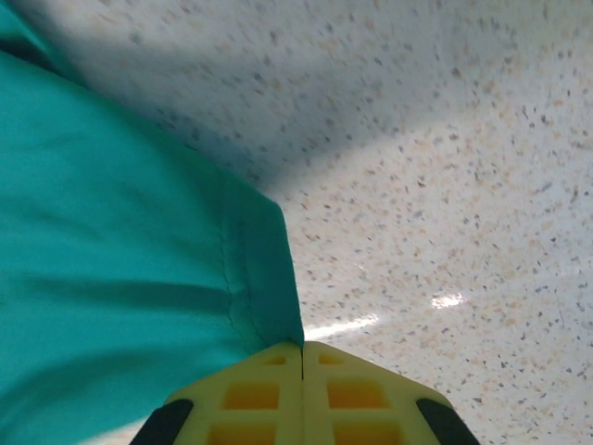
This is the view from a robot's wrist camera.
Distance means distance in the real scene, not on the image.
Measure point (x=368, y=268) to point (x=325, y=210), straight line. Roughly is fine.
Answer: 3 centimeters
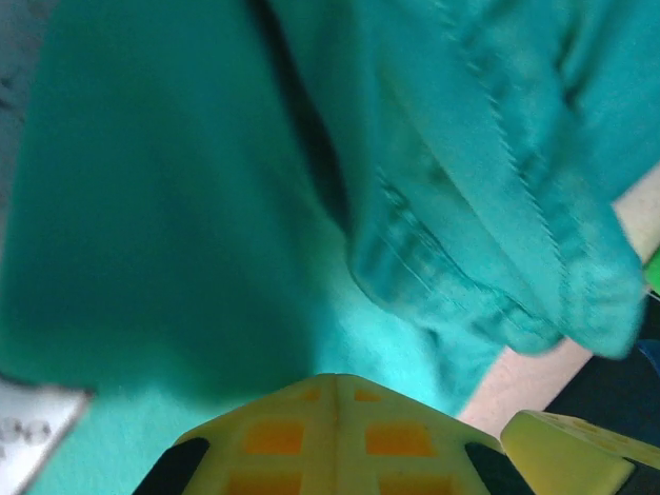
Measure point (x=156, y=136) to point (x=374, y=159), straight line. Roughly is fine.
Answer: 4 centimeters
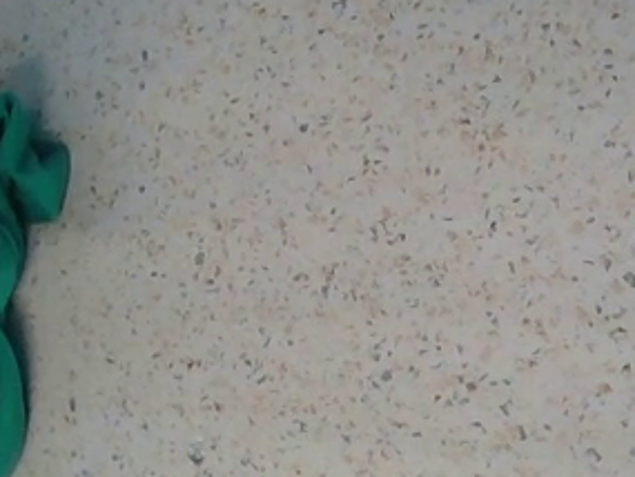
Measure point (x=533, y=453) to point (x=85, y=297), straight line. Roughly is fine.
Answer: 19 centimeters
